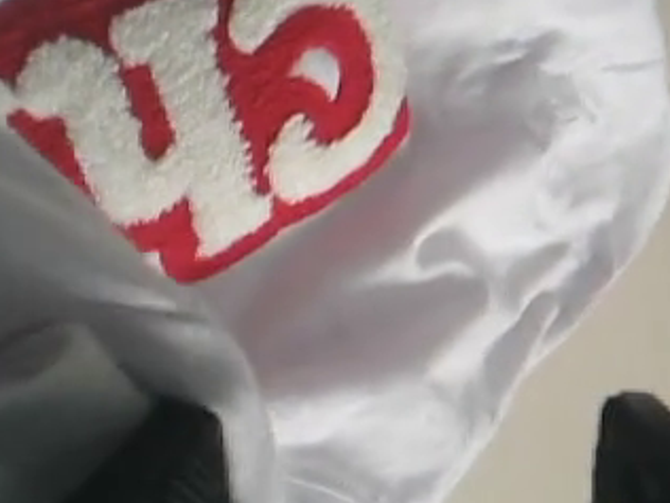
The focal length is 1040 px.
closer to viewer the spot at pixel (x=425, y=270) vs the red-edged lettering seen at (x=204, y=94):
The red-edged lettering seen at (x=204, y=94)
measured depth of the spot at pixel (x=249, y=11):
25.5 cm
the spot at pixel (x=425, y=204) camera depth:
32.4 cm
